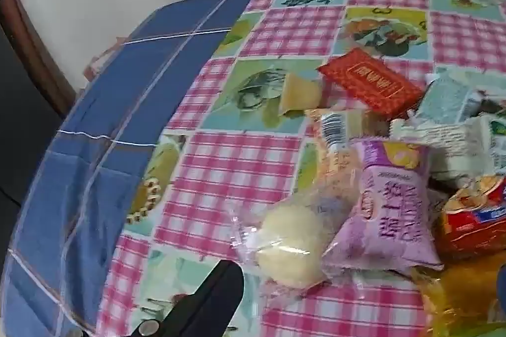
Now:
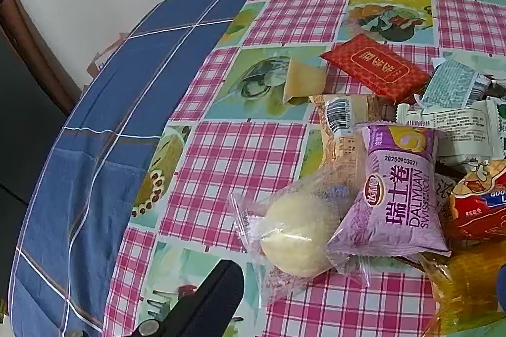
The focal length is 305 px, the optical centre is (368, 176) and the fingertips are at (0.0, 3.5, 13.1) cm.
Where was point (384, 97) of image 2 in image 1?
[379, 112]
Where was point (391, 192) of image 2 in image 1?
[385, 207]
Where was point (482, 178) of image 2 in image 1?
[473, 194]
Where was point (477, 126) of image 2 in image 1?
[469, 143]
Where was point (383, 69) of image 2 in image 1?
[378, 83]
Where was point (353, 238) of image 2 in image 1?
[347, 251]
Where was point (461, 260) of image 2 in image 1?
[453, 273]
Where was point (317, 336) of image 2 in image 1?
out of view
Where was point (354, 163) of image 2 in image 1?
[349, 177]
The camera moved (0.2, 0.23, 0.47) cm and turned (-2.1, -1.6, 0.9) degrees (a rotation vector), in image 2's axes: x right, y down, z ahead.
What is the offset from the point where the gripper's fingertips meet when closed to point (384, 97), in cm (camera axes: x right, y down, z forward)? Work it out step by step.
In image 1: (379, 112)
Lens distortion: small
Without the rotation = (379, 112) rotated by (2.1, 1.6, -0.9) degrees = (387, 100)
Parallax in x = 387 - 384 = 3 px, too small to triangulate
Depth ≈ 26.8 cm
Right of the camera ≈ 1.5 cm
Down from the camera ≈ -7.2 cm
From the fingertips = (right, down, depth) - fingertips = (1.5, -7.2, 26.8) - (0.0, 3.5, 13.1) = (1.5, -10.7, 13.7) cm
Is that point where the fingertips would close? no
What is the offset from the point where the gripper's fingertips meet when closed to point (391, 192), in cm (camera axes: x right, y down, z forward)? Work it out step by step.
In image 1: (385, 207)
Lens distortion: small
Without the rotation = (385, 207) rotated by (2.1, 1.6, -0.9) degrees = (394, 195)
Parallax in x = 394 - 391 = 3 px, too small to triangulate
Depth ≈ 16.4 cm
Right of the camera = (x - centre x) * depth / focal length = (391 - 368) * 16.4 / 305 = 1.2 cm
Down from the camera = (y - centre y) * depth / focal length = (192 - 176) * 16.4 / 305 = 0.9 cm
From the fingertips = (right, down, depth) - fingertips = (1.2, 0.9, 16.4) - (0.0, 3.5, 13.1) = (1.2, -2.6, 3.3) cm
Is that point where the fingertips would close? no
